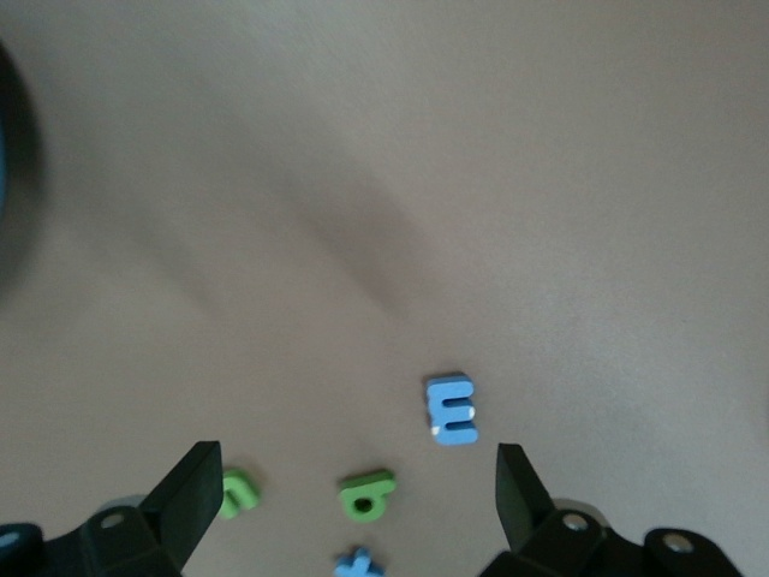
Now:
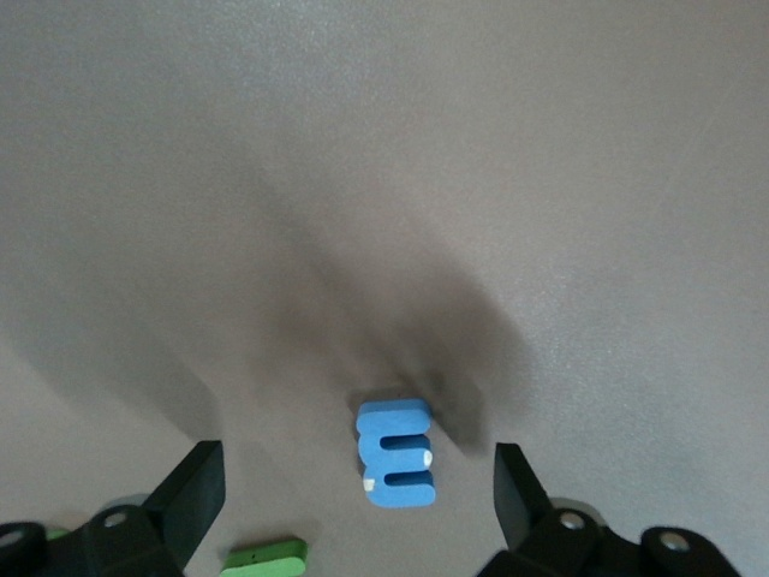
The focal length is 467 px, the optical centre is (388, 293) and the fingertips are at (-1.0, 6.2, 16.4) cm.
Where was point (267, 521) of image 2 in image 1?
[366, 458]
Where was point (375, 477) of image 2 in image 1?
[439, 426]
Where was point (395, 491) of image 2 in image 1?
[452, 433]
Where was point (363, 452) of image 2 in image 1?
[431, 410]
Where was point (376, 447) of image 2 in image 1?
[439, 406]
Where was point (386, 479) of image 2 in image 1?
[446, 426]
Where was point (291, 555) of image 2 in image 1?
[386, 479]
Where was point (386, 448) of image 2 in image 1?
[445, 407]
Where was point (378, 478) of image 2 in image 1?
[440, 426]
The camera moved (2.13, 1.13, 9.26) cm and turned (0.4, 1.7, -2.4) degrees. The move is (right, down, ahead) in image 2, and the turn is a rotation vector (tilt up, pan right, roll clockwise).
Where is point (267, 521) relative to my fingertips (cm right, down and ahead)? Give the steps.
In image 1: (366, 458)
Lens distortion: small
Corrected for the turn = (366, 458) rotated by (-0.4, -1.7, 2.4) degrees = (345, 461)
Parallax in x = 345 - 267 = 78 px
Pixels from centre = 345 - 388 = -43 px
Depth = (focal length × move right - pixels from centre × move ahead) / parallax = (467 × 2.13 - (-43) × 9.26) / 78 = (994.71 - (-398.18)) / 78 = 1392.89 / 78 = 17.9 cm
Right of the camera = (x - centre x) × depth / focal length = (267 - 388) × 17.9 / 467 = -4.6 cm
Down from the camera = (y - centre y) × depth / focal length = (521 - 293) × 17.9 / 467 = 8.7 cm
From the fingertips = (right, down, depth) - fingertips = (-4.6, 8.7, 17.9) - (-1.0, 6.2, 16.4) = (-3.6, 2.5, 1.5) cm
Is that point where the fingertips would close? no
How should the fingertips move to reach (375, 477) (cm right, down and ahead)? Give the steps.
In image 1: (439, 426)
Lens distortion: small
Corrected for the turn = (439, 426) rotated by (-0.4, -1.7, 2.4) degrees = (419, 431)
Parallax in y = 431 - 477 = -46 px
Pixels from centre = 431 - 293 = 138 px
Depth = (focal length × move down - pixels from centre × move ahead) / parallax = (467 × 1.13 - 138 × 9.26) / (-46) = (527.71 - 1277.88) / (-46) = -750.17 / (-46) = 16.3 cm
Right of the camera = (x - centre x) × depth / focal length = (375 - 388) × 16.3 / 467 = -0.5 cm
Down from the camera = (y - centre y) × depth / focal length = (477 - 293) × 16.3 / 467 = 6.4 cm
From the fingertips = (right, down, depth) - fingertips = (-0.5, 6.4, 16.3) - (-1.0, 6.2, 16.4) = (0.5, 0.2, -0.1) cm
Is that point where the fingertips would close? yes
